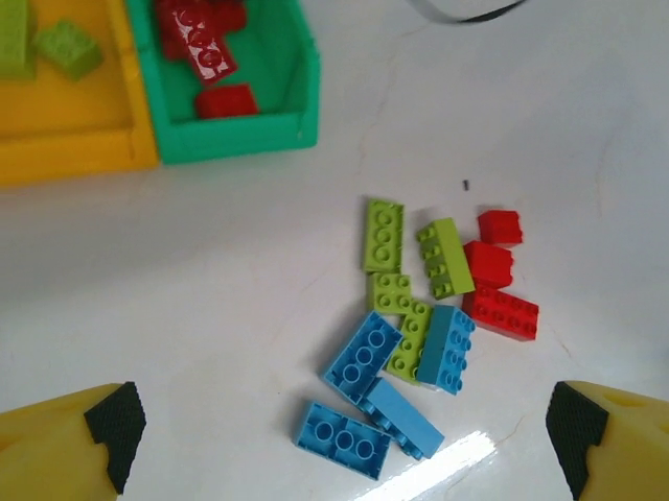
How much farther forward along the gripper's axis is the green brick at pixel (442,253) than the fingertips in cm? Spell it out.
twenty-three centimetres
Compute the lateral displacement of the green brick at pixel (442,253) from the center of the fingertips. Report lengths in cm. Spell it out.
right: eight centimetres
If the gripper were to line up with the light blue hollow plastic brick at pixel (363,357), would it shift left or right?
right
